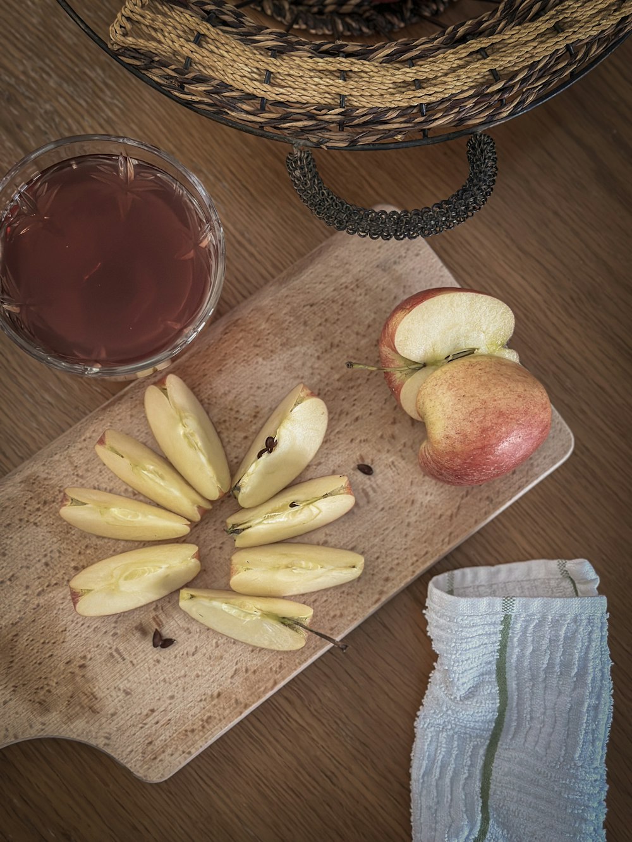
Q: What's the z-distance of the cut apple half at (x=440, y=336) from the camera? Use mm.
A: 479
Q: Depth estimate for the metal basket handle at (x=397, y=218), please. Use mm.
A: 473
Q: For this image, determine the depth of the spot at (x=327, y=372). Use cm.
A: 51.1
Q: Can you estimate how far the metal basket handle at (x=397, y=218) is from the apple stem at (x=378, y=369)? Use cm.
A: 7.2
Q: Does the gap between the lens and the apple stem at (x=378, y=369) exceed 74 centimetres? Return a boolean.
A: False
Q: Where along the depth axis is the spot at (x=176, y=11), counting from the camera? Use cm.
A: 42.7
